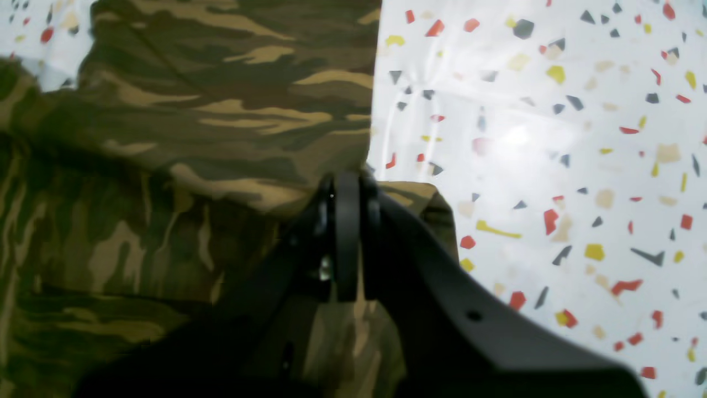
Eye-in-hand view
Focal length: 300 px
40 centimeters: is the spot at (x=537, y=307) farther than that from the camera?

no

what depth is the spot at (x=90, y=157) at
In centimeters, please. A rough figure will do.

18 centimeters

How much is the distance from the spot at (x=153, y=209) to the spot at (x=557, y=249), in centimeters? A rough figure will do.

25 centimeters

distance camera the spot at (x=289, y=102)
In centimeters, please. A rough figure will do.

20 centimeters

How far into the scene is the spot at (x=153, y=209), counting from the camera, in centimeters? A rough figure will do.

18 centimeters

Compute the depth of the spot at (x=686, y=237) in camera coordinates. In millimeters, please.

188 millimeters

